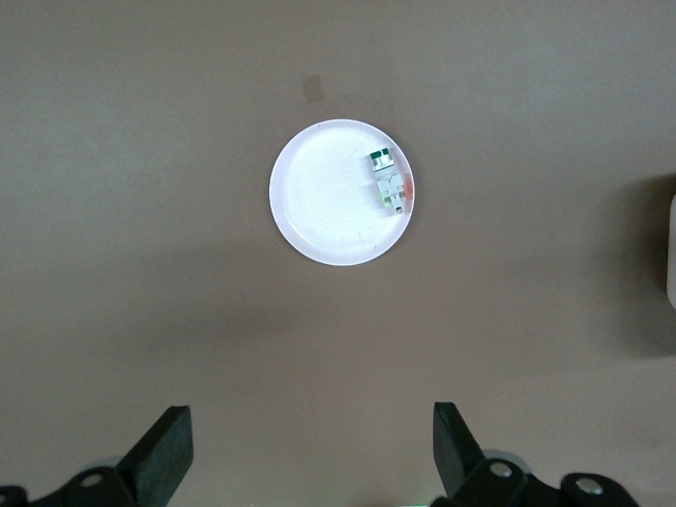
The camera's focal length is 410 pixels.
The small white plate is approximately 18.5 centimeters in width.
The small white plate sits 54.1 centimeters from the camera.
